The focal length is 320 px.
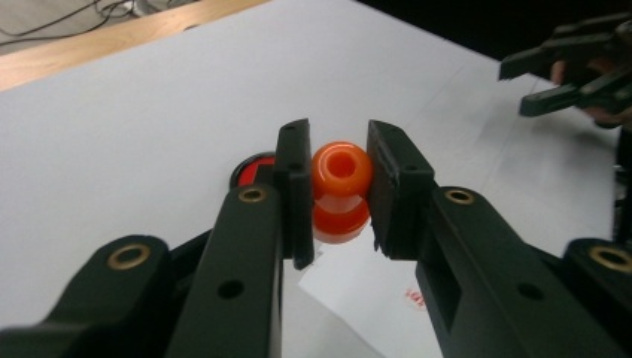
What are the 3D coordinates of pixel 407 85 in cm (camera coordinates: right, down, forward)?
(11.1, -11.4, 39.3)

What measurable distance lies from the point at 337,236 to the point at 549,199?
28.4 cm

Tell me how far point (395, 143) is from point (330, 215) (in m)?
0.031

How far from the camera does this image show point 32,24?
1489 millimetres

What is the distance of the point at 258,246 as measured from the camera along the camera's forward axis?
6.0 cm

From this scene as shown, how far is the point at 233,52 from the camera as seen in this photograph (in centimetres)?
38.3

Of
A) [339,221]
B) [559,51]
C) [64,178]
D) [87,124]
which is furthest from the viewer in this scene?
[559,51]

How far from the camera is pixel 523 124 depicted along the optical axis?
0.375 metres

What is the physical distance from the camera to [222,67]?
0.361m

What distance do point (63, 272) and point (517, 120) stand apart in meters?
0.451

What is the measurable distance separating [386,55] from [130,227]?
369mm

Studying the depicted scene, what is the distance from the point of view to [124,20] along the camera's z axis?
163.4cm

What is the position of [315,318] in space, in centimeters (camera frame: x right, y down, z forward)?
(-0.1, 8.6, 19.9)

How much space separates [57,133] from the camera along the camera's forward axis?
264 millimetres

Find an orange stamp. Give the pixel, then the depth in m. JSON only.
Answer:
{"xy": [342, 191], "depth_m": 0.099}

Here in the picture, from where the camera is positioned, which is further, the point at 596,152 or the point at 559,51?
the point at 596,152

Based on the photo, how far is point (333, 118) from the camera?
33.0cm

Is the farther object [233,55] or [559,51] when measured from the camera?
[233,55]
